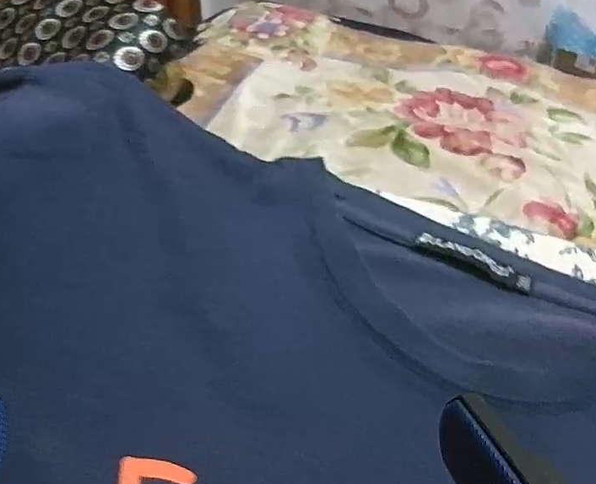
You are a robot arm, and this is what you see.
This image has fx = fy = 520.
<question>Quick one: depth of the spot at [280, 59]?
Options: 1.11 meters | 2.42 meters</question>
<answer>1.11 meters</answer>
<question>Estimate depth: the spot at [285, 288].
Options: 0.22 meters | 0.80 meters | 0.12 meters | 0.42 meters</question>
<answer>0.22 meters</answer>
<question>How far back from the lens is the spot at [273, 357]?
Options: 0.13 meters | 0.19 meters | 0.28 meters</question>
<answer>0.19 meters</answer>
